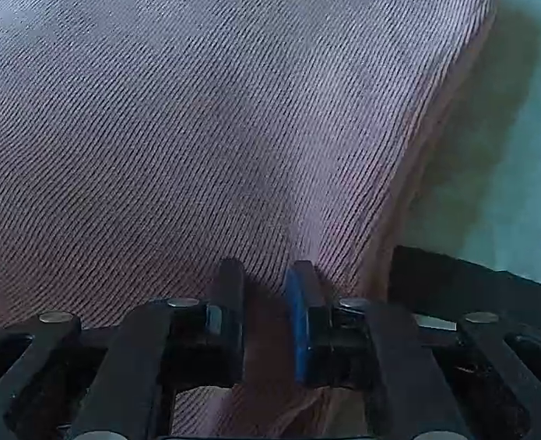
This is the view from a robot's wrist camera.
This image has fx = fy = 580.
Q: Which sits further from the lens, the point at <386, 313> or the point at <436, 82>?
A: The point at <436, 82>
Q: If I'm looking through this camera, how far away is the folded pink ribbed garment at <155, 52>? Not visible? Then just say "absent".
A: About 7.4 inches
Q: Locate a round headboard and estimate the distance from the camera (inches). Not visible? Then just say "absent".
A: absent
